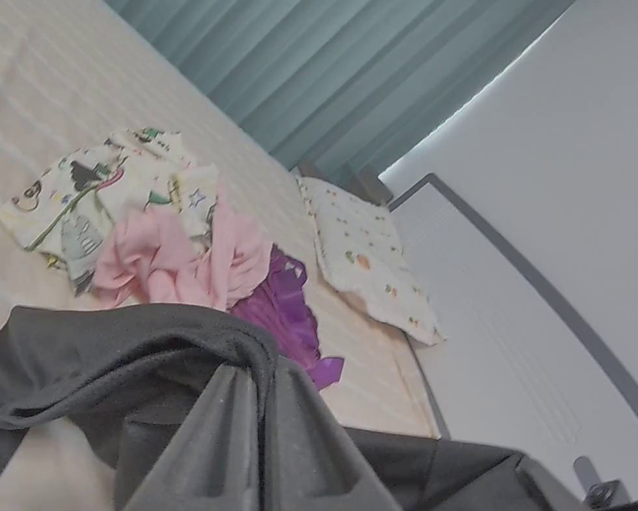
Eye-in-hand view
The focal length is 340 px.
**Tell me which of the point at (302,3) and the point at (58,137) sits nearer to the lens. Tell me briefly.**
It's the point at (58,137).

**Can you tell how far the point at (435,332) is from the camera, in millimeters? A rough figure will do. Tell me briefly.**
I'd say 1005 millimetres.

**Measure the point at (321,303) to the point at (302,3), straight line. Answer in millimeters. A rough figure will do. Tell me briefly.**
Somewhere around 1267 millimetres.

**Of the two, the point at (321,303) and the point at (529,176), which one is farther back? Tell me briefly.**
The point at (529,176) is deeper.

